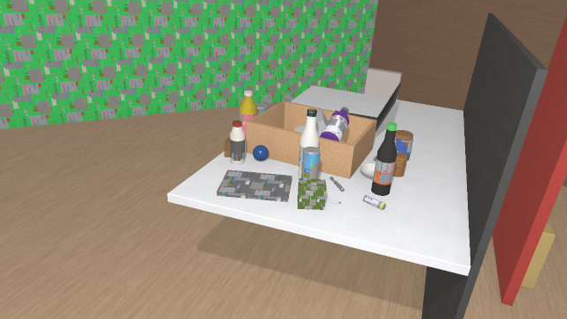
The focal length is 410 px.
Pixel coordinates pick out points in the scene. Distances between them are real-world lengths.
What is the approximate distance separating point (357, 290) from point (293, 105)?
1056mm

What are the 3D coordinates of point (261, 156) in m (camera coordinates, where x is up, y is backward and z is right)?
(0.009, -1.433, -0.075)

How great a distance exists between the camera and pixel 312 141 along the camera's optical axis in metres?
1.288

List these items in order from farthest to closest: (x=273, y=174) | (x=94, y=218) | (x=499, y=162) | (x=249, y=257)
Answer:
(x=94, y=218) → (x=249, y=257) → (x=273, y=174) → (x=499, y=162)

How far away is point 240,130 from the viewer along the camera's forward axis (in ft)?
4.558

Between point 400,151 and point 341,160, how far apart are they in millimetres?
278

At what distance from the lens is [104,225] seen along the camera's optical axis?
2.561m

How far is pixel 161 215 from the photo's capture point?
2.676 m

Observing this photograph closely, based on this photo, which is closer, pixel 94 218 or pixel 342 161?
pixel 342 161

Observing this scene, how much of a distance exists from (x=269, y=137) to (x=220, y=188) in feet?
0.975

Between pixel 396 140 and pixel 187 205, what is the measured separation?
0.771 m

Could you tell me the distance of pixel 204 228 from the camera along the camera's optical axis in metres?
2.562

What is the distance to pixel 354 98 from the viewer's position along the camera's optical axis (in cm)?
222.9

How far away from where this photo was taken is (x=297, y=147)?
141.5cm

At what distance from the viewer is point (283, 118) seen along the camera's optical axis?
1730mm

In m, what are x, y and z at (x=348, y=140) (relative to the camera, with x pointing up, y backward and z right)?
(0.078, -1.636, 0.263)
